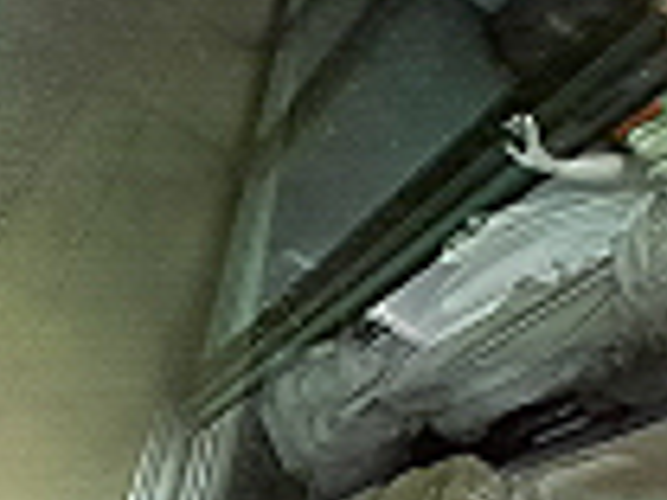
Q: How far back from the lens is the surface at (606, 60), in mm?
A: 303
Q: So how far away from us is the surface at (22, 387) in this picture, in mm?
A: 1018
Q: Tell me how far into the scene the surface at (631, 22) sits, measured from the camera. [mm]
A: 289
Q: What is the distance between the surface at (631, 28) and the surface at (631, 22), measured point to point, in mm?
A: 3
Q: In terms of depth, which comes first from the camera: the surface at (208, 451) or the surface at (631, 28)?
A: surface at (631, 28)
